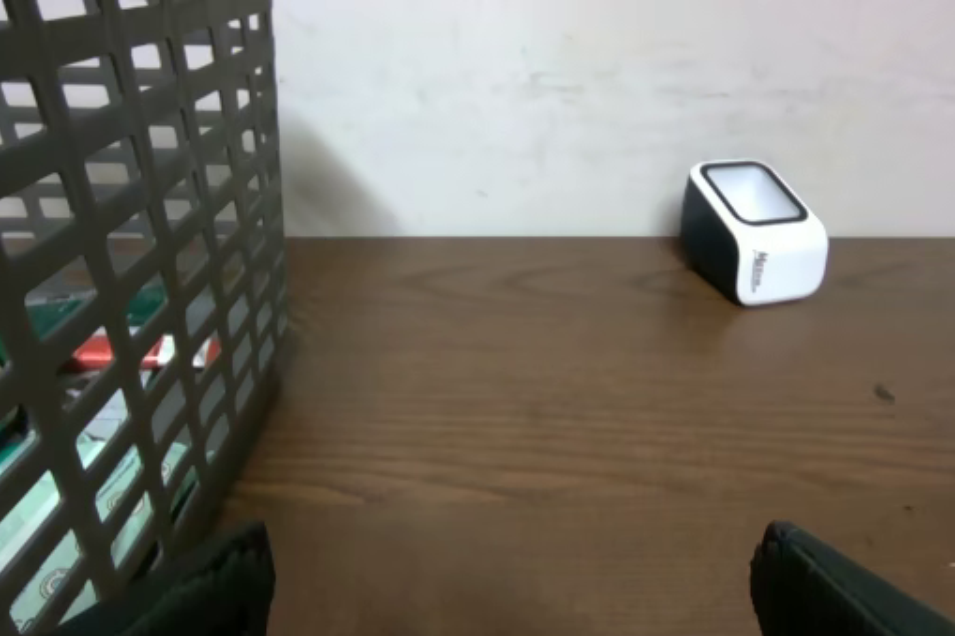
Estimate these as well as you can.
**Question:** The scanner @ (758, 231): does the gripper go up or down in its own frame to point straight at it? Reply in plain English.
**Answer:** Go down.

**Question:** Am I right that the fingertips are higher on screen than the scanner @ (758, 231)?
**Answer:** No.

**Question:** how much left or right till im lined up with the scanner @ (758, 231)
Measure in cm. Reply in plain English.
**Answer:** Should be 19.7 centimetres right.

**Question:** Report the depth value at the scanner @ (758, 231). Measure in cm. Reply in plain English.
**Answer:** I'd estimate 48.0 centimetres.

